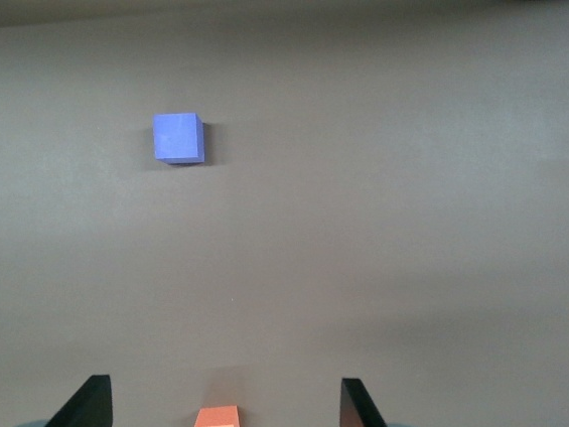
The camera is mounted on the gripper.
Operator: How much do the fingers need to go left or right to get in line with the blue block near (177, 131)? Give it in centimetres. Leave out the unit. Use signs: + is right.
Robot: -9.1
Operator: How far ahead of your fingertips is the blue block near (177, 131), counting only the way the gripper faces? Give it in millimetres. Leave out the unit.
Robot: 386
